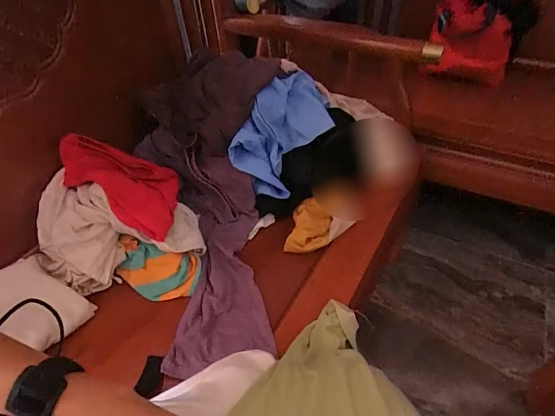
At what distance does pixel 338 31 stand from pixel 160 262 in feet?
2.042

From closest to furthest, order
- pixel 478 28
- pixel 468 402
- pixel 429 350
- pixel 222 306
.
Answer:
pixel 222 306 < pixel 468 402 < pixel 429 350 < pixel 478 28

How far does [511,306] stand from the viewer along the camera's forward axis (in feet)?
3.290

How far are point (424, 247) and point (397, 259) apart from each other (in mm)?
101

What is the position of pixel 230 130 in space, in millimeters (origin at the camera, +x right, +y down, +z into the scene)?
(-80, -134, 626)

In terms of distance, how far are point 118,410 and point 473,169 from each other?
0.947m

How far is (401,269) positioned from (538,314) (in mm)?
360

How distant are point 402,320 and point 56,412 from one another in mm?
878

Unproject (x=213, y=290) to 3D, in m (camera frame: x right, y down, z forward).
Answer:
(-0.103, 0.133, 0.586)

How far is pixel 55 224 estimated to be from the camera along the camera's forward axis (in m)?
0.566

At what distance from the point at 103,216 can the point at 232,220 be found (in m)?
0.226

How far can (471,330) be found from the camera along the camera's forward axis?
37.99 inches

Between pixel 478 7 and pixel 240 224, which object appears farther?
pixel 478 7

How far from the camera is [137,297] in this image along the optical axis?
1.970ft

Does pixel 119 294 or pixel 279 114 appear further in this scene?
pixel 279 114

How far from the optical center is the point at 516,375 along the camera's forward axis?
0.858 metres

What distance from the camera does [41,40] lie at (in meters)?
0.551

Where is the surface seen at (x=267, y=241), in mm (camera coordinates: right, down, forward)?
(-18, 63, 678)

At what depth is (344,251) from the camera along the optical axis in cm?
65.0

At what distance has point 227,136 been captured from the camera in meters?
0.620

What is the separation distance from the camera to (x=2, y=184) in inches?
23.37

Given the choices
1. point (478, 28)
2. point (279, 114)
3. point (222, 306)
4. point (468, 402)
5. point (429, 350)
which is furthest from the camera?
point (478, 28)
